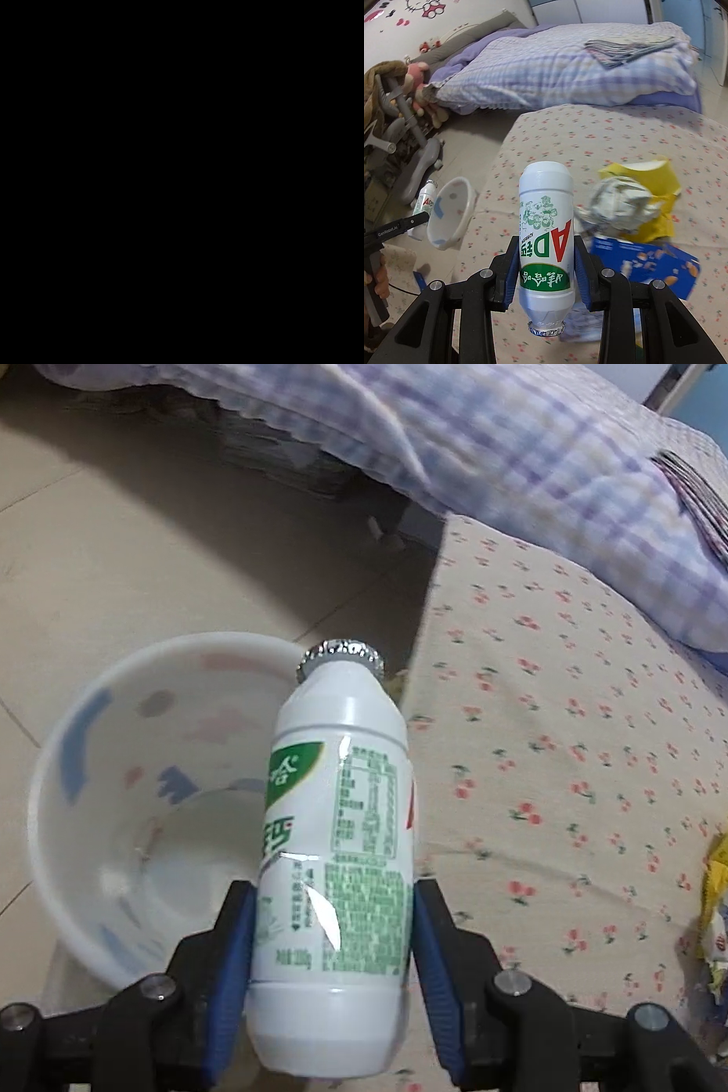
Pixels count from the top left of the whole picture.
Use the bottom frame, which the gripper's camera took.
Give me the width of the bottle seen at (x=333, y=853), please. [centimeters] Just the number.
3.7
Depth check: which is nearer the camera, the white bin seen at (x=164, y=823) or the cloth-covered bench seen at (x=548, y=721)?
cloth-covered bench
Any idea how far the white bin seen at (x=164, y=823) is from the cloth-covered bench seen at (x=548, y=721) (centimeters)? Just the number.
29.4
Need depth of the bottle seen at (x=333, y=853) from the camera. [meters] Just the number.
0.108
